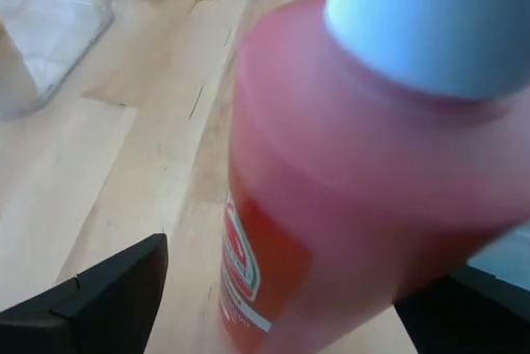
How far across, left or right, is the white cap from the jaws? 16 mm to the right.
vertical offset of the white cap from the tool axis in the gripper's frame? 58 mm up.
